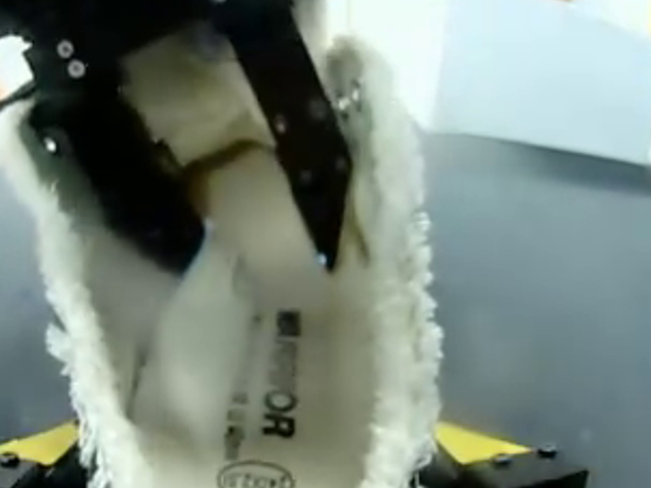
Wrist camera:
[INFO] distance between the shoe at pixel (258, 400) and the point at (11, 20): 112 mm.
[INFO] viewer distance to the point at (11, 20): 76 mm.
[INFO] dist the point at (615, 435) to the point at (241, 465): 134 mm.
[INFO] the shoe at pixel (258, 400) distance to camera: 112 mm.
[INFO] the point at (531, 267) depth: 219 mm.
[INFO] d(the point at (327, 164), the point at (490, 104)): 316 mm.
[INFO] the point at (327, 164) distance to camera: 117 mm.
